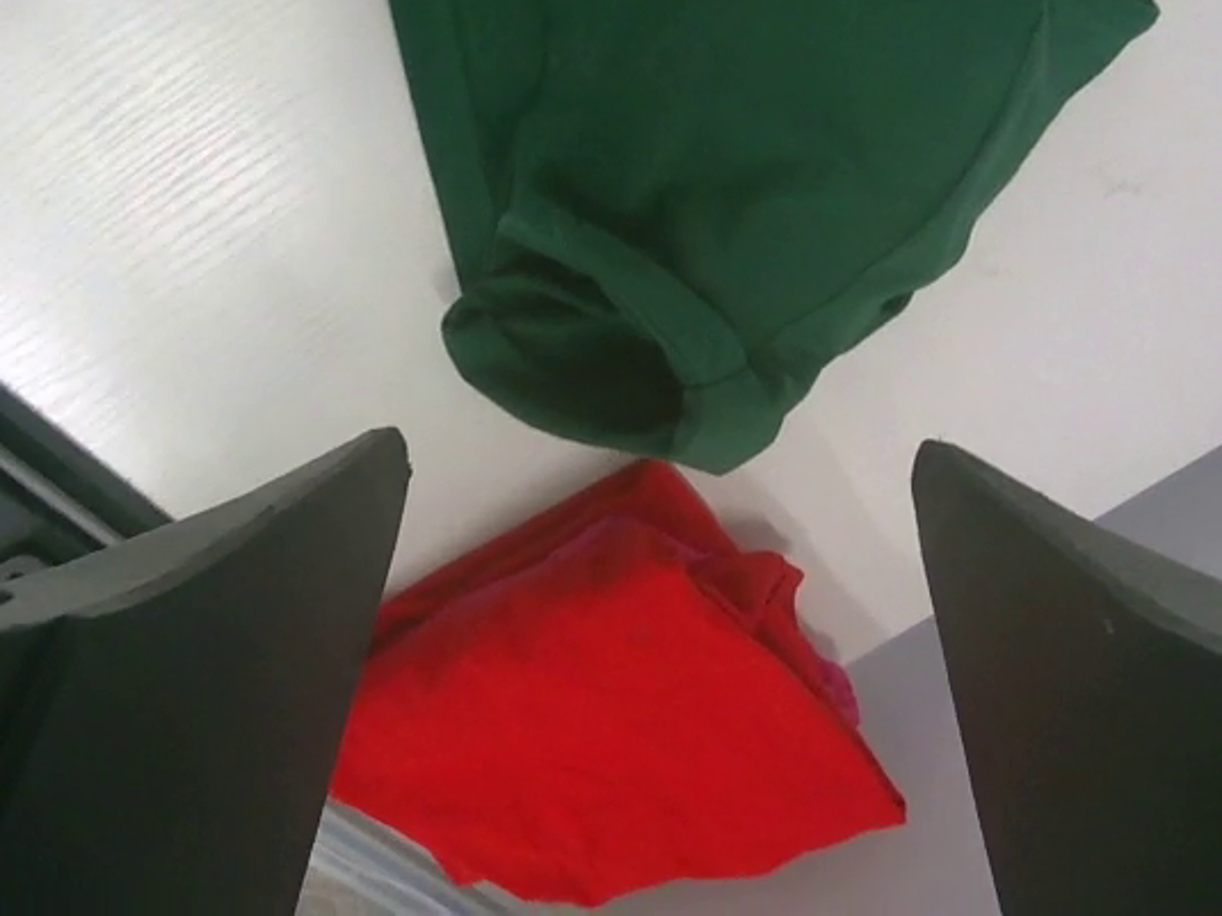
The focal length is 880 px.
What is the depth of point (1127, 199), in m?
0.43
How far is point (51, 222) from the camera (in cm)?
33.6
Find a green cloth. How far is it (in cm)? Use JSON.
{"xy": [736, 65], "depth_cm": 29.3}
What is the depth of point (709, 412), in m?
0.30
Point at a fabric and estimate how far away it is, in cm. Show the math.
Pixel: (599, 711)
Edges: (385, 819), (800, 628)
Span in pixels = sqrt((800 - 385)^2 + (819 - 628)^2) = 457 px
Physical span ≈ 22.2 cm
Depth = focal length * physical span / span in pixels = 880 * 22.2 / 457 = 42.7 cm
